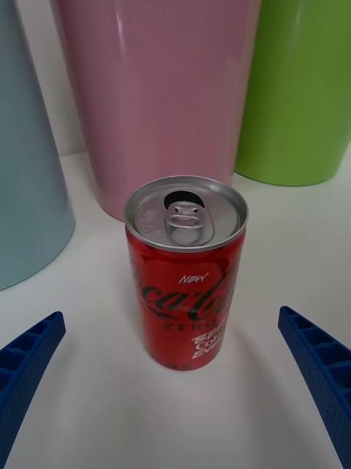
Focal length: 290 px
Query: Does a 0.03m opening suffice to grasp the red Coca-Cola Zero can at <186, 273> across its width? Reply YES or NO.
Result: NO
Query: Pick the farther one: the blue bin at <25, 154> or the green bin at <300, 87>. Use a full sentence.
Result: For the blue bin at <25, 154> versus the green bin at <300, 87>, the deeper object is the green bin.
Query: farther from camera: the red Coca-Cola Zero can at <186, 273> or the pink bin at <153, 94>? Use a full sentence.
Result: Of the red Coca-Cola Zero can at <186, 273> and the pink bin at <153, 94>, the one sitting further away is the pink bin.
